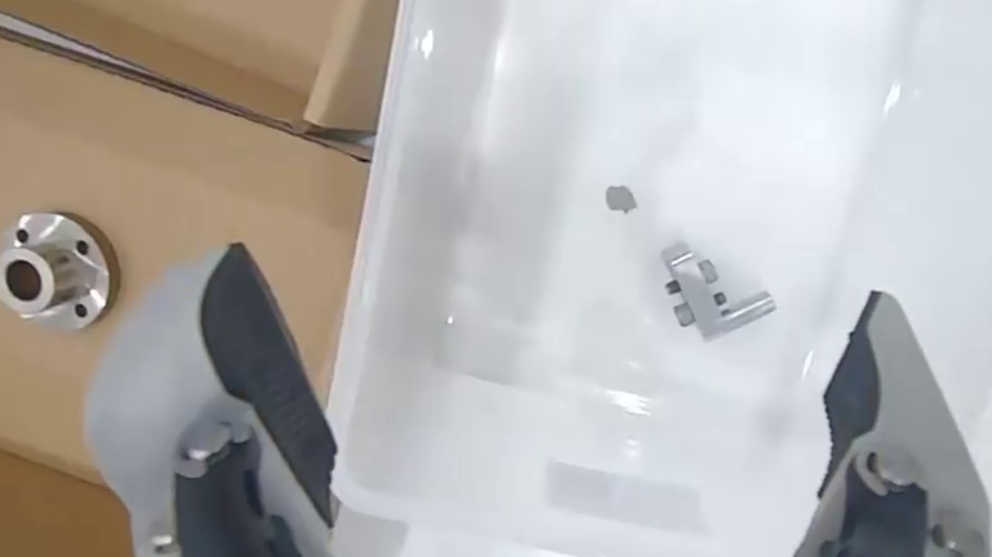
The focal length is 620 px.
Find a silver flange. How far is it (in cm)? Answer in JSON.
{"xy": [50, 271], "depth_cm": 26.3}
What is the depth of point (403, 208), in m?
0.213
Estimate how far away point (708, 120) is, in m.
0.267
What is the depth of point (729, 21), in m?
0.260
